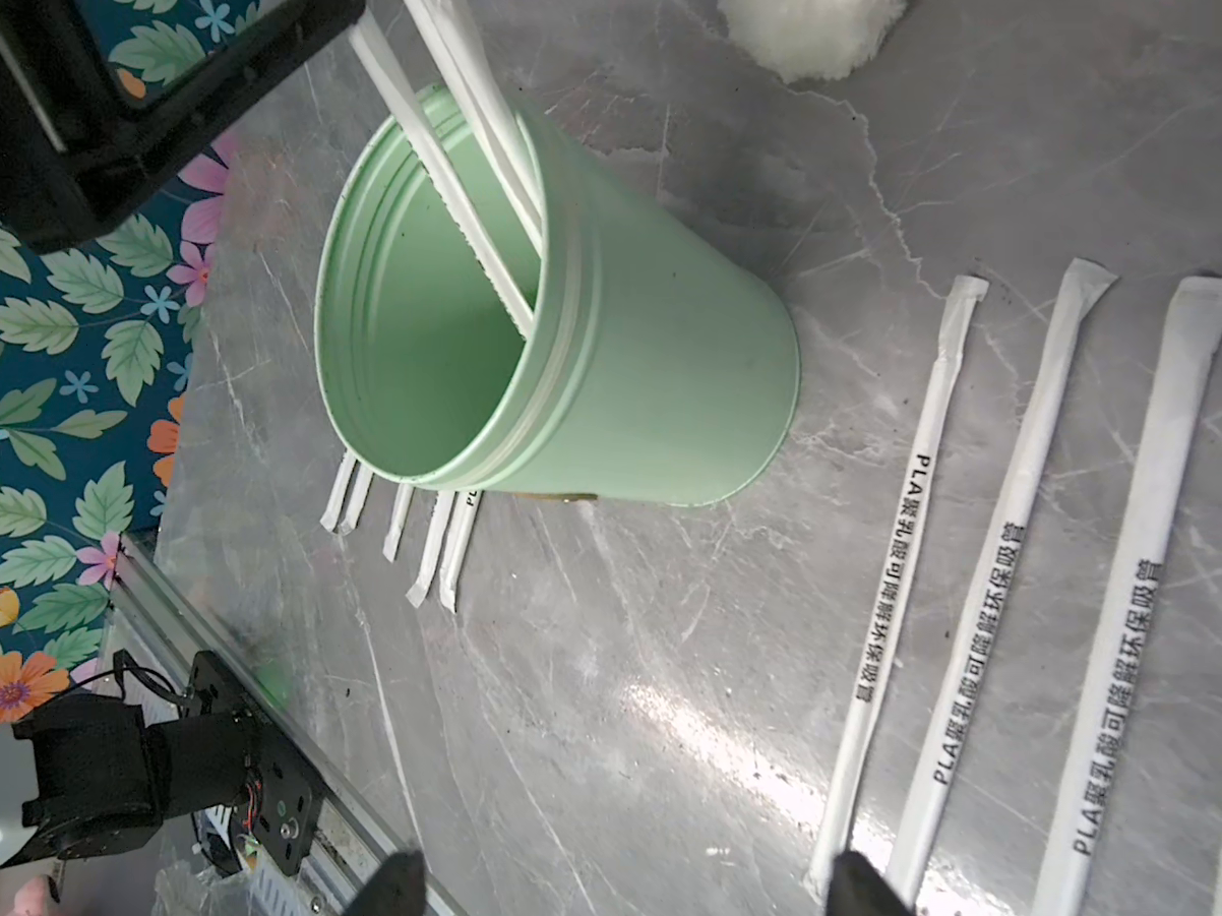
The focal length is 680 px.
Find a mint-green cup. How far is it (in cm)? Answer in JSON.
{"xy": [643, 400], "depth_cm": 20.7}
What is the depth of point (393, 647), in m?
0.440
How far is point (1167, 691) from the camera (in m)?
0.210
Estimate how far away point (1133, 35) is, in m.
0.225
